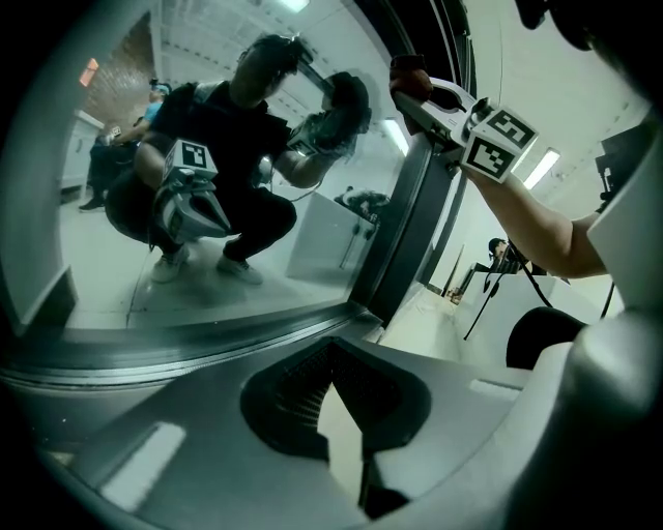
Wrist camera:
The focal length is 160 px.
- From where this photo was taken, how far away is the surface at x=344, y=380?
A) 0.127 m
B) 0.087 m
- B
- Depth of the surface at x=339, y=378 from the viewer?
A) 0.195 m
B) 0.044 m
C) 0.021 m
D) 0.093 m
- D
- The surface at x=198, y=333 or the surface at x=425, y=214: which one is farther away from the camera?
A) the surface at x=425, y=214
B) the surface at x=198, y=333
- A
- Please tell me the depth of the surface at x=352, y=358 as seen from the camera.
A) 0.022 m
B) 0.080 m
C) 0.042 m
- B
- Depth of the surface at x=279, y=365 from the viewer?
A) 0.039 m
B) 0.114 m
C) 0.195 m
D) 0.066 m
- D
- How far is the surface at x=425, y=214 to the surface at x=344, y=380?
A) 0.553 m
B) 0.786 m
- A
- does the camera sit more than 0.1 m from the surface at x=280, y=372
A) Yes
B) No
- B
